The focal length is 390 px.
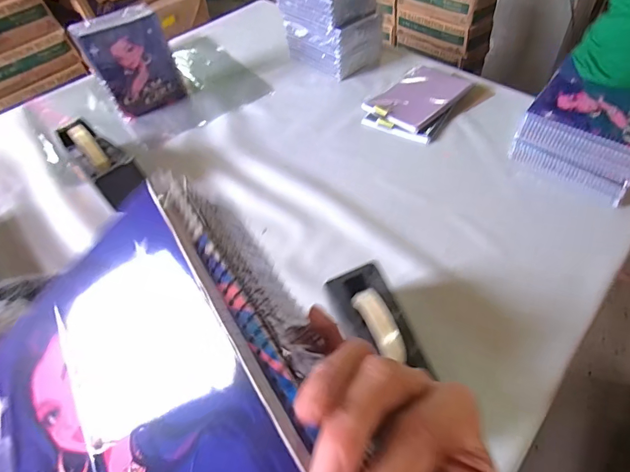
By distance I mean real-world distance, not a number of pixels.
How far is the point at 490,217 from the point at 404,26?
4.651 ft

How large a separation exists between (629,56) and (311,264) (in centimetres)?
73.5

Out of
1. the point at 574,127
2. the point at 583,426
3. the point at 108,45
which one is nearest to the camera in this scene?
the point at 574,127

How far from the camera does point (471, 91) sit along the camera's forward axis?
80.5 centimetres

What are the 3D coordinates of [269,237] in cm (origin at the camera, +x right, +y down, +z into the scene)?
(-7.2, 0.0, 66.3)

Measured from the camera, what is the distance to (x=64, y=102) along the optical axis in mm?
963

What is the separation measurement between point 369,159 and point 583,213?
380 millimetres

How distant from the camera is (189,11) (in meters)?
1.648

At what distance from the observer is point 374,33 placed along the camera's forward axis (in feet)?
2.955

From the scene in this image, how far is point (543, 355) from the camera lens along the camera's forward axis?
0.480 metres

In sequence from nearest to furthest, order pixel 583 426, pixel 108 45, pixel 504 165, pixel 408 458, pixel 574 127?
pixel 408 458 → pixel 574 127 → pixel 504 165 → pixel 108 45 → pixel 583 426

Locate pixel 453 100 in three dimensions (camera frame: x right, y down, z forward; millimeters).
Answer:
(298, -289, 782)

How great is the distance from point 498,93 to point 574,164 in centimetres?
29.3

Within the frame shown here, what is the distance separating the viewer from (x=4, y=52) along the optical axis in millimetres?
1396

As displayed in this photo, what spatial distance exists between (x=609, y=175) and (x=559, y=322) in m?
0.262

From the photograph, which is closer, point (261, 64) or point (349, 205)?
point (349, 205)

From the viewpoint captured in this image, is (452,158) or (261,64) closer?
(452,158)

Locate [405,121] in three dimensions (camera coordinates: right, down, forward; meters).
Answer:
(0.189, -0.239, 0.769)

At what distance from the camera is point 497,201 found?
2.091ft

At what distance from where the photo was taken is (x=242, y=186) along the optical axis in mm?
736

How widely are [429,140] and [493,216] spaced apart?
21.2 centimetres

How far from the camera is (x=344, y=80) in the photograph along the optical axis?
909 millimetres

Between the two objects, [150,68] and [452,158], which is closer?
[452,158]
